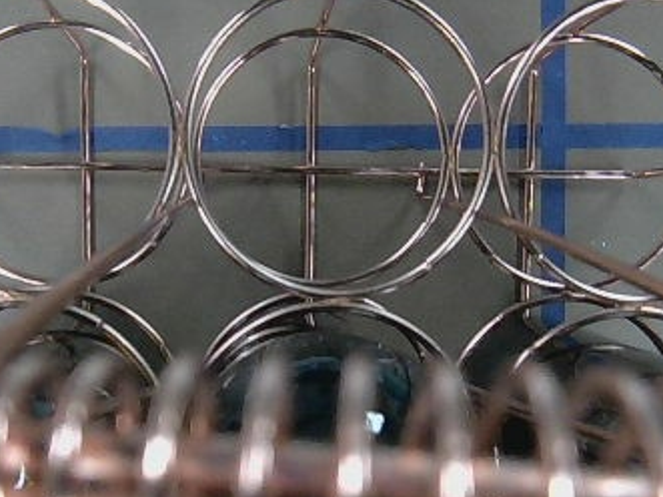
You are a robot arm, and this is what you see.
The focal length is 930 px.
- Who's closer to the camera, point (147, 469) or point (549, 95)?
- point (147, 469)
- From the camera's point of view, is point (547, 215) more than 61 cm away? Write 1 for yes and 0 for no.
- 0
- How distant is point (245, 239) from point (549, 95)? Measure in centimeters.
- 13.5 cm
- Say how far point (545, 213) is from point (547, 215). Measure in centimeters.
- 0.1 cm
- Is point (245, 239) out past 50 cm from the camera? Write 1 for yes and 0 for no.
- 0
